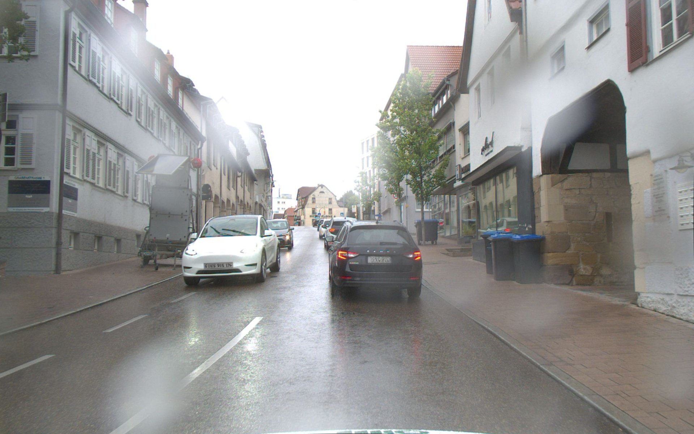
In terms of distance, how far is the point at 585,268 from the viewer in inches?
522

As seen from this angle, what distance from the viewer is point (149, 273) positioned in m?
16.5

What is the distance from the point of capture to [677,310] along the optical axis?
27.7ft

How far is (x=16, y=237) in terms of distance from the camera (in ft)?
49.9

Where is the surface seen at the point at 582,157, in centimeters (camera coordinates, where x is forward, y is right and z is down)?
(1413, 557, -130)

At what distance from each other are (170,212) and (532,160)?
11507 millimetres

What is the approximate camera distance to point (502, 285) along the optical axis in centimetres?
1307

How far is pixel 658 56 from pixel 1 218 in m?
15.4

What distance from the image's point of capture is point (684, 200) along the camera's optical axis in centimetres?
829

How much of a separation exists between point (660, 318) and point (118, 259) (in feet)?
56.8

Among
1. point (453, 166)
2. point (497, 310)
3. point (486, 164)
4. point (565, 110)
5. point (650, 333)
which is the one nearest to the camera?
point (650, 333)

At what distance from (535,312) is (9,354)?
13277mm

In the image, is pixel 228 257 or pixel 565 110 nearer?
pixel 565 110

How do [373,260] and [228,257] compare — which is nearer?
[373,260]

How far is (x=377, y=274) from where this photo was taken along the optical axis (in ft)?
34.2

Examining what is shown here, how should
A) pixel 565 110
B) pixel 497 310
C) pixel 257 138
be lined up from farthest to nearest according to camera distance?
1. pixel 257 138
2. pixel 565 110
3. pixel 497 310

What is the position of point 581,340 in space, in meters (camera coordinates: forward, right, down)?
(7.04, 2.76, 1.46)

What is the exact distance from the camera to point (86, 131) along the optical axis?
17.5 metres

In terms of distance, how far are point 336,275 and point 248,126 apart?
216 ft

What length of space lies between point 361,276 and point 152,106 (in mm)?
17192

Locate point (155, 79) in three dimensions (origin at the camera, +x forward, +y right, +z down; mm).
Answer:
(27402, -9230, -6007)

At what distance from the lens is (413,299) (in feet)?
34.1
